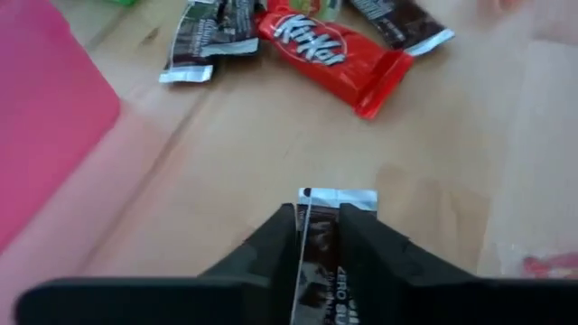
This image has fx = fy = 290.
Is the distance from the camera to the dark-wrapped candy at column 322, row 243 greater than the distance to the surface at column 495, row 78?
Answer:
No.
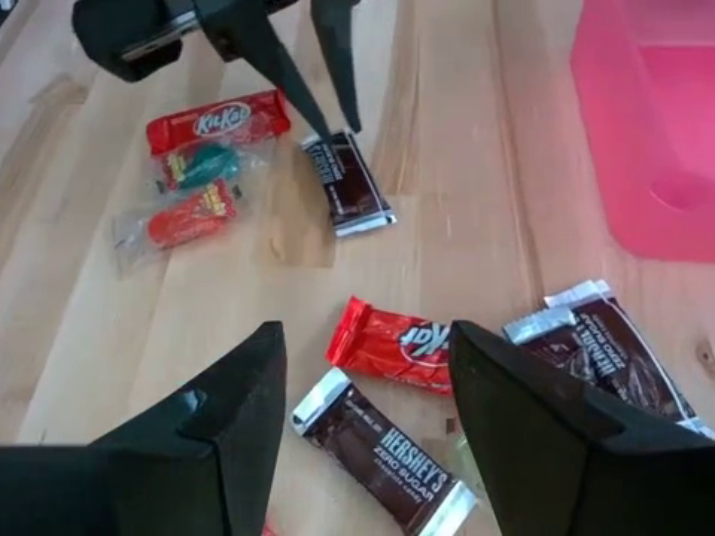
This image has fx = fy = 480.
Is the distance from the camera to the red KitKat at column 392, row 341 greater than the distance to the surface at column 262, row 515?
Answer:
Yes.
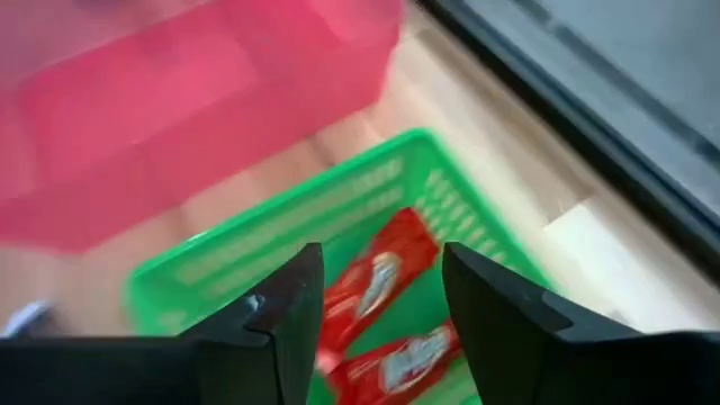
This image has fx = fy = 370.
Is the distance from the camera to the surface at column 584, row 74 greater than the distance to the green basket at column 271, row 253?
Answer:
Yes.
